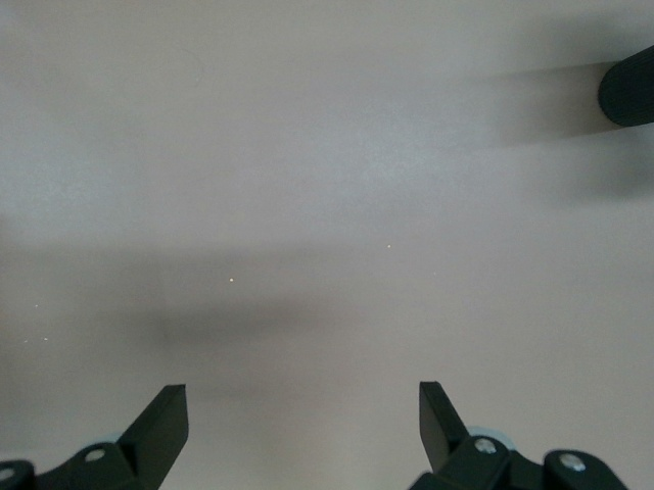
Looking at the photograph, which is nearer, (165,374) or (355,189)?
(355,189)

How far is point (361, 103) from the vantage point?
0.575 m

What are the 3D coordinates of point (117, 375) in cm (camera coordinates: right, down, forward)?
(-34.2, 20.7, 63.1)

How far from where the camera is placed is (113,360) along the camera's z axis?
0.629m

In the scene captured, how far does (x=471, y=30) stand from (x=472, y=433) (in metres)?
0.616

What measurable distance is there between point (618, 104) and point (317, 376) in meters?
0.579

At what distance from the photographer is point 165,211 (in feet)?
1.964

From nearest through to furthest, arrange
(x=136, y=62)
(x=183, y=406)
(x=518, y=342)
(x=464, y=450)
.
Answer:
1. (x=464, y=450)
2. (x=183, y=406)
3. (x=136, y=62)
4. (x=518, y=342)

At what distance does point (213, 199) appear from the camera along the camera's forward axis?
59.6cm

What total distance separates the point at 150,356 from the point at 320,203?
0.364 m

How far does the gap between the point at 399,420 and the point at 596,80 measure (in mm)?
591

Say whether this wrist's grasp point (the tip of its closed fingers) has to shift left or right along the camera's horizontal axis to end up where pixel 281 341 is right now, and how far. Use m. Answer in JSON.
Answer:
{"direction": "left", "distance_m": 0.065}

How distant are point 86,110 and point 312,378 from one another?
0.531m

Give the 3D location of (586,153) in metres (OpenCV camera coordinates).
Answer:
(0.378, -0.137, 0.577)

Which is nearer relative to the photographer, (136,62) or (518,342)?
(136,62)

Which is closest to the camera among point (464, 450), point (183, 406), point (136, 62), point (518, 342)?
point (464, 450)

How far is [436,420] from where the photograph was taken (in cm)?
12.4

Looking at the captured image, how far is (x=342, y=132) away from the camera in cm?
58.0

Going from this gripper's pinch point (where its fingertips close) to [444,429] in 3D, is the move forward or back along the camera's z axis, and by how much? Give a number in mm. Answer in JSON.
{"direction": "back", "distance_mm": 48}

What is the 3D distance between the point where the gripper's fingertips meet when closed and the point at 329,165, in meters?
0.460

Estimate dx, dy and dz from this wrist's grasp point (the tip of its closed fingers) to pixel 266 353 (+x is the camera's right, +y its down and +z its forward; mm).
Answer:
(-89, 109, 459)

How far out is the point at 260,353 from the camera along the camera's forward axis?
623 millimetres

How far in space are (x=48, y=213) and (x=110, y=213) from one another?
0.318 ft

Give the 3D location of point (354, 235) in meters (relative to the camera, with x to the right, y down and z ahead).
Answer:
(0.037, -0.017, 0.599)

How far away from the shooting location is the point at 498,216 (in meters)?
0.591

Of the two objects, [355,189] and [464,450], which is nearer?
[464,450]

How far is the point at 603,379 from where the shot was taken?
619 millimetres
